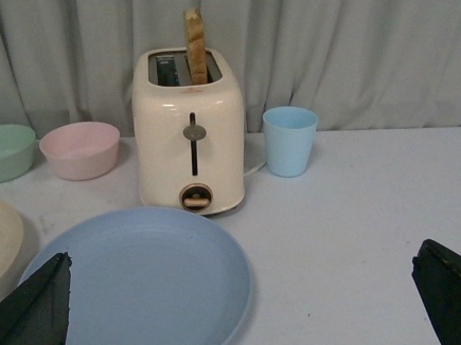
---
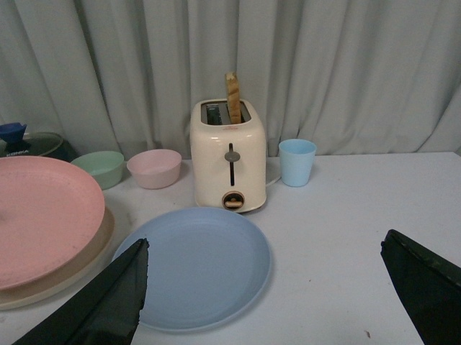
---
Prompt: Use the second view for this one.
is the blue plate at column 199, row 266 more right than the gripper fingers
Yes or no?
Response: No.

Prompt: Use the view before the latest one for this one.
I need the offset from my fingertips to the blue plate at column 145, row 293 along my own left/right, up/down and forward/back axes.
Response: Left by 2.2 in, down by 10.2 in, forward by 8.8 in.

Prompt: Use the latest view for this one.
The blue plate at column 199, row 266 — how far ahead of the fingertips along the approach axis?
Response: Around 8.8 in.

